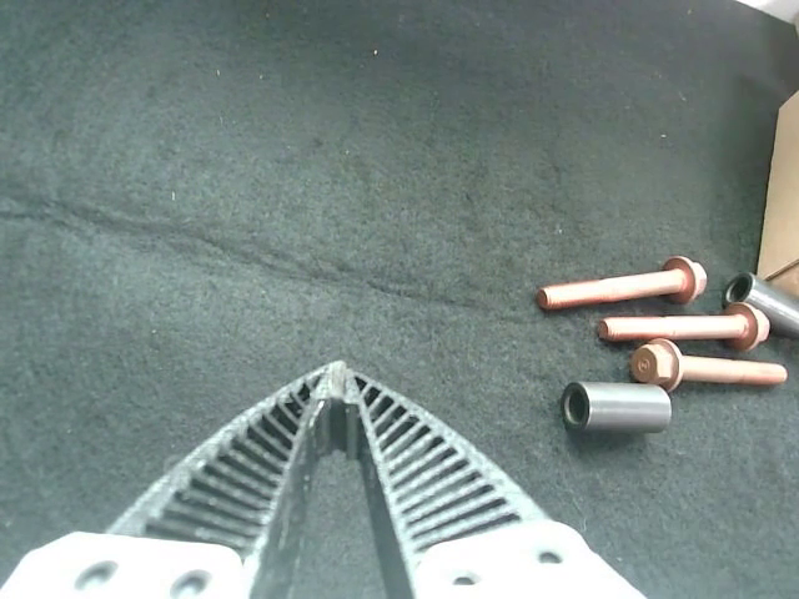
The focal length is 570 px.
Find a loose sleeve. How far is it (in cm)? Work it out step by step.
Position in the image: (614, 407)
Edges: (562, 406), (670, 409)
Span in pixels = sqrt((670 - 562)^2 + (409 - 406)^2) = 108 px
Physical span: about 3.6 cm
Depth = focal length * physical span / span in pixels = 570 * 3.6 / 108 = 19.0 cm
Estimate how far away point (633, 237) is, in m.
0.25
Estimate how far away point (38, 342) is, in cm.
16.5
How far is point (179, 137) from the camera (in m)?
0.21
